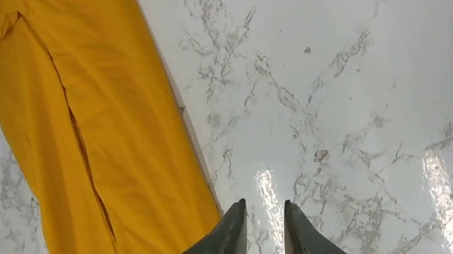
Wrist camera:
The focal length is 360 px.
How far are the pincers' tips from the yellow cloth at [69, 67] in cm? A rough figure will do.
29 centimetres.
